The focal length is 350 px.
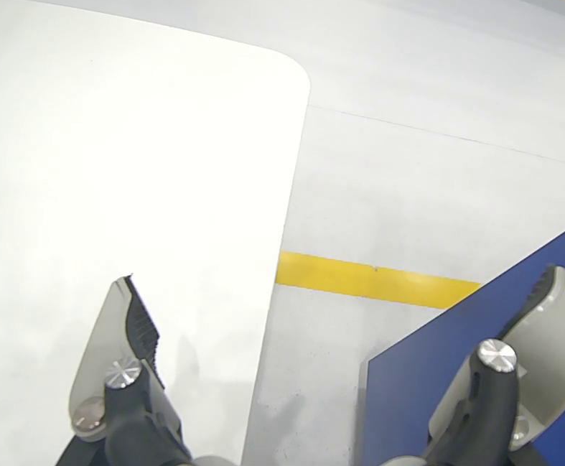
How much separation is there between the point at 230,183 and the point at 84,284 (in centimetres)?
12.0

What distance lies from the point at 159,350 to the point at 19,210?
14.0 cm

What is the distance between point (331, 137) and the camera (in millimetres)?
1224

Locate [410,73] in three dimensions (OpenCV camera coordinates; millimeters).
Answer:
(538, -692, 1461)

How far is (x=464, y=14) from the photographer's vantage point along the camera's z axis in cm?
178.8

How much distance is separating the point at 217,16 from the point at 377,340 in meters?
1.445

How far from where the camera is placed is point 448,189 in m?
1.158

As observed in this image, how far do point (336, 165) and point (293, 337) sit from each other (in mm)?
588

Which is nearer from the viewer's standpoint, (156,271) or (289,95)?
(156,271)

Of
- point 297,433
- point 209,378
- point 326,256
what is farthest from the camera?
point 326,256

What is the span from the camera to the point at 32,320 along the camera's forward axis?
0.689 feet

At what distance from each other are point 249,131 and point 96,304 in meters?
0.179

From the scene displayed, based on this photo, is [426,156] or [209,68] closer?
[209,68]

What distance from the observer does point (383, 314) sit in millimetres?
930

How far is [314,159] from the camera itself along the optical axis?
116.6 centimetres

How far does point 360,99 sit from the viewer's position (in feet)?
4.406

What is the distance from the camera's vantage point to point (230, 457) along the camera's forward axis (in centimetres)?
18.1

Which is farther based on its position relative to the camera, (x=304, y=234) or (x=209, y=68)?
(x=304, y=234)

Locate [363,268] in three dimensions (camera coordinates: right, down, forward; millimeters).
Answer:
(227, 102, 991)

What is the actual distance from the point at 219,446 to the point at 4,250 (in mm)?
181

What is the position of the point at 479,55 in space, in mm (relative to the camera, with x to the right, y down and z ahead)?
(948, -877, 1608)

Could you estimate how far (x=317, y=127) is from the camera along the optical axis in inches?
48.92

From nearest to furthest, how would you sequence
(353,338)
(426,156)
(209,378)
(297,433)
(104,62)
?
(209,378), (104,62), (297,433), (353,338), (426,156)
